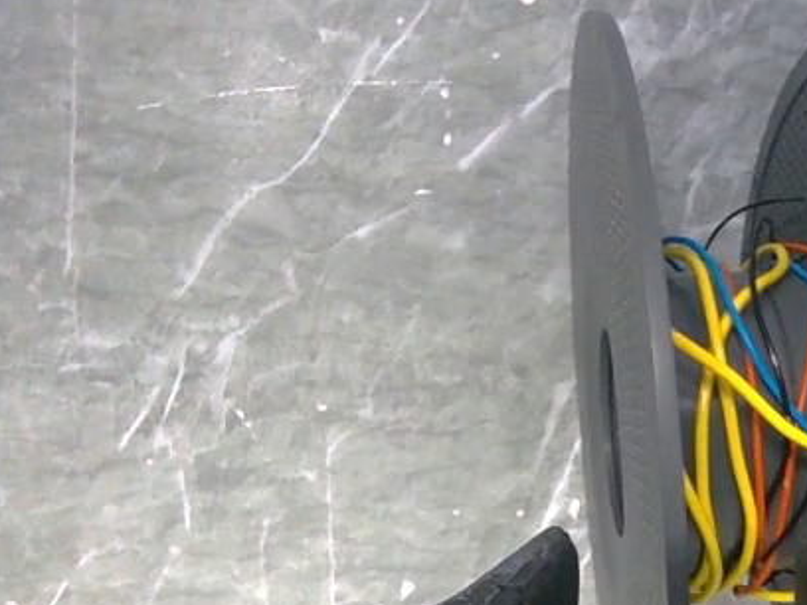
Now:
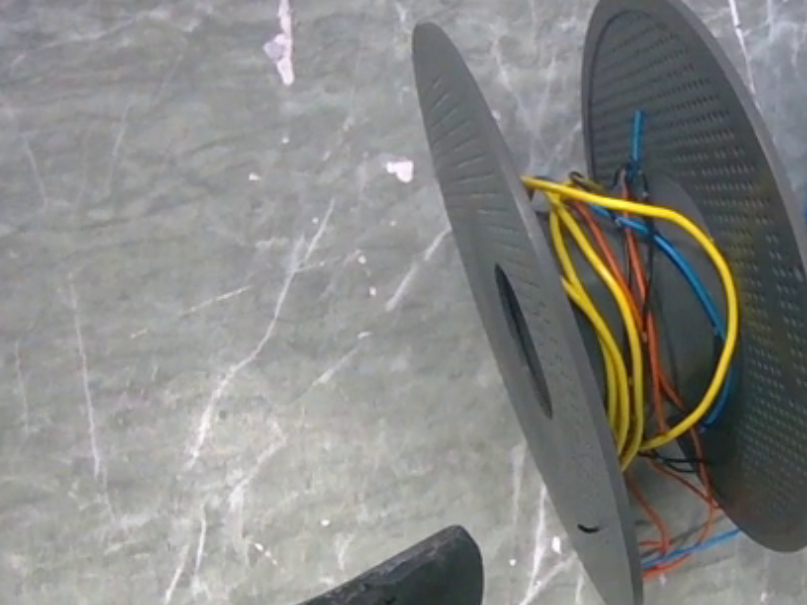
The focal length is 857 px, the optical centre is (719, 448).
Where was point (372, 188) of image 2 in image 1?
out of view
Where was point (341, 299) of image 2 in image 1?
[406, 138]
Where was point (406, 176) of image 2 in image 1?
out of view
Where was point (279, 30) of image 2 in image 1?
out of view
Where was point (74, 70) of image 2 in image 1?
out of view
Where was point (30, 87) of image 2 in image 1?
out of view
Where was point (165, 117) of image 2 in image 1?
out of view
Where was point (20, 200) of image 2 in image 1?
out of view
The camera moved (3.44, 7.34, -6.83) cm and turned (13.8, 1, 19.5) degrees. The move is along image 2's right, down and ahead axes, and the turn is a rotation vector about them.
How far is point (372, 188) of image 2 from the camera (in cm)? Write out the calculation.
Same point in image 1: out of view, so can't triangulate
Depth by eye ≈ 39.2 cm
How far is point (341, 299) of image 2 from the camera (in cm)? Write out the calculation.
Same point in image 1: (406, 138)
Lens distortion: small
Corrected for the turn = (406, 138) rotated by (-13.8, -1, -19.5) degrees = (353, 470)
Parallax in y = 470 − 299 = 171 px
Pixels from centre = 470 − 448 = 22 px
Depth = (focal length × move down − pixels from centre × move ahead) ÷ parallax = (857 × 7.34 − 22 × (-6.83)) ÷ 171 = (6290.38 − (-150.26)) ÷ 171 = 6440.64 ÷ 171 = 37.7 cm
